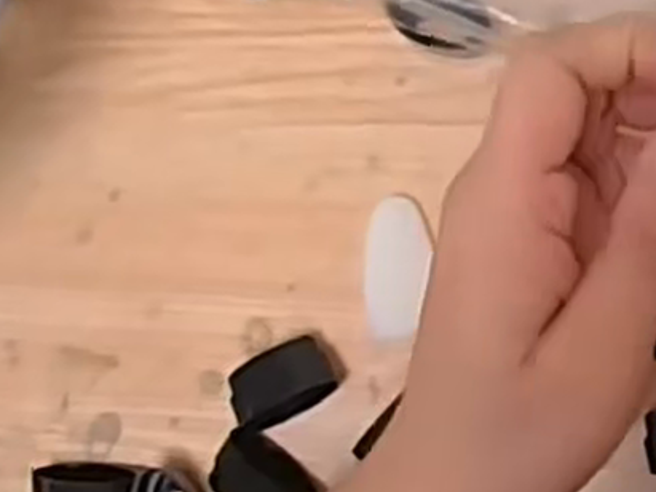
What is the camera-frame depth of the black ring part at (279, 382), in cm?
38.0
